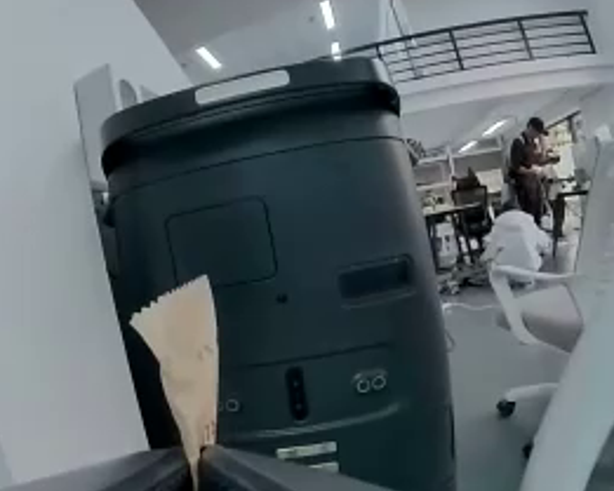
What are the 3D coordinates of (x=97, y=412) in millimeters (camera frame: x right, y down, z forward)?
(-263, 219, 376)

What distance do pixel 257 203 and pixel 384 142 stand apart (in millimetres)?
219

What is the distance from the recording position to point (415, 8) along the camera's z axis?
5.095 meters

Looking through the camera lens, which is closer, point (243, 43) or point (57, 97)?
point (57, 97)

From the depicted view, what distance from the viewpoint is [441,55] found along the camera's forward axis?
5.080m

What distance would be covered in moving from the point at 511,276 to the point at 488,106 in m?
5.091

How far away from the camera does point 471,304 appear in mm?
2940

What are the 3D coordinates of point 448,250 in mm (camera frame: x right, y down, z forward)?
(1798, 43, 4639)

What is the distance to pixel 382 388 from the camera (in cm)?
54.3

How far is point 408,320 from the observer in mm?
550

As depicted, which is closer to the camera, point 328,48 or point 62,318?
point 62,318

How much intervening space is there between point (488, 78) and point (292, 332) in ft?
18.848

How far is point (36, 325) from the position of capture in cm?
31.1

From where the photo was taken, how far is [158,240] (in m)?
0.504

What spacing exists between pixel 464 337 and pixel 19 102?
96.10 inches

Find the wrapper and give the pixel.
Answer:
(194, 395)

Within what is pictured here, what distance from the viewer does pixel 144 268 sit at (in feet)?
1.675

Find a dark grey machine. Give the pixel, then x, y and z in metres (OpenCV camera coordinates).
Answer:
[283,278], at (-0.033, 0.047, 0.516)

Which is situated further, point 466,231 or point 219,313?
point 466,231
